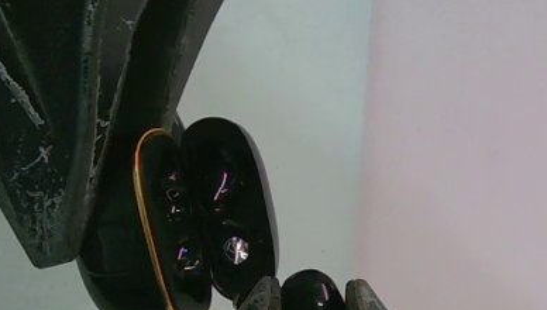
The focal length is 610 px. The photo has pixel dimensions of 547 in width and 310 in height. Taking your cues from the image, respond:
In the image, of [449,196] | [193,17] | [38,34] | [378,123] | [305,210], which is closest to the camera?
[38,34]

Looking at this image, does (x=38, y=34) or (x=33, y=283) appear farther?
(x=33, y=283)

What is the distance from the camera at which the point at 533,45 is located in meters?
0.78

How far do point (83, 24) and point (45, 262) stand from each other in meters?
0.07

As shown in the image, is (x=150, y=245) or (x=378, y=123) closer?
(x=150, y=245)

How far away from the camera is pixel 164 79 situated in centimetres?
16.2

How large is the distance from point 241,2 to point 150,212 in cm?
49.2

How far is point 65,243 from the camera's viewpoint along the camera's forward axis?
153 mm

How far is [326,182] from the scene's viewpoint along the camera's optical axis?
0.75m

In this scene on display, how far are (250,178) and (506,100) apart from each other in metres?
0.68

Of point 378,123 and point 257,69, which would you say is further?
point 378,123

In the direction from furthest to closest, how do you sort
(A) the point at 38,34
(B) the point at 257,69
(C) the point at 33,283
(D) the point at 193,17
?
(B) the point at 257,69, (C) the point at 33,283, (D) the point at 193,17, (A) the point at 38,34

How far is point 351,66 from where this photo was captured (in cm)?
83.1

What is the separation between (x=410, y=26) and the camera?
877 mm

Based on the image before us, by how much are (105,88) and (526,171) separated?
692mm

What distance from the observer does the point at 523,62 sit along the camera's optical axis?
0.78 meters

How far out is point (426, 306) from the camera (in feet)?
2.45

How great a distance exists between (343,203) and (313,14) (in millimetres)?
237

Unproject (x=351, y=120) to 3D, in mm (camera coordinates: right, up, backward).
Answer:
(106, 45, -821)

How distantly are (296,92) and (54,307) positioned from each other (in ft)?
1.26

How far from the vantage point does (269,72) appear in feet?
2.14

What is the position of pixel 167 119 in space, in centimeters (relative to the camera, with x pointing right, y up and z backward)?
(-2.8, 0.9, -16.6)

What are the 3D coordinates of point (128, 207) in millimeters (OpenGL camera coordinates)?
(-35, -13, -149)
